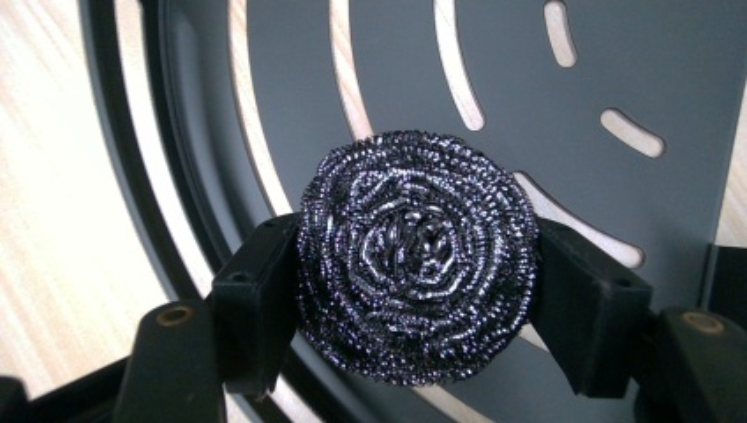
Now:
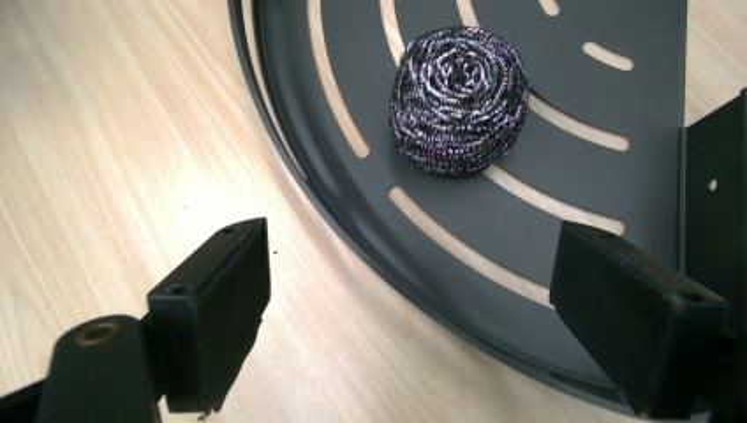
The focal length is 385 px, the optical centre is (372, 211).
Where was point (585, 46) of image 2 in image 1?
[604, 117]
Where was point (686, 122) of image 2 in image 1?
[719, 237]
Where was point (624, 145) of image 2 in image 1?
[634, 256]
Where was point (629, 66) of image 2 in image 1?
[658, 150]
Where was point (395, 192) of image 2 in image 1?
hidden
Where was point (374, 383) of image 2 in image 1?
out of view
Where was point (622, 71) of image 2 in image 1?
[647, 157]
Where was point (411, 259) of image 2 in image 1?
[355, 385]
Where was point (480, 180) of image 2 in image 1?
hidden
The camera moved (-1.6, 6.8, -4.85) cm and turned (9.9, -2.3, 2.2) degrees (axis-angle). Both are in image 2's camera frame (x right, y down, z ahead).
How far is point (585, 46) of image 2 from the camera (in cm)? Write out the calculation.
Match in image 1: (604, 117)
Lens distortion: small
Corrected for the turn = (604, 117) rotated by (-9.9, 2.3, -2.2) degrees = (616, 175)
Shift in y = 175 - 46 = 129 px
Pixels from centre = 175 - 211 = -36 px
Depth = (focal length * move down - pixels from centre * move ahead) / shift = (385 * 6.8 - (-36) * (-4.85)) / 129 = (2618 - 174.6) / 129 = 2443.4 / 129 = 18.9 cm
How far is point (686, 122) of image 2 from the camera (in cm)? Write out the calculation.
Match in image 1: (719, 237)
Lens distortion: small
Corrected for the turn = (719, 237) rotated by (-9.9, 2.3, -2.2) degrees = (759, 293)
Shift in y = 293 - 122 = 171 px
Pixels from centre = 293 - 211 = 82 px
Depth = (focal length * move down - pixels from centre * move ahead) / shift = (385 * 6.8 - 82 * (-4.85)) / 171 = (2618 - (-397.7)) / 171 = 3015.7 / 171 = 17.6 cm
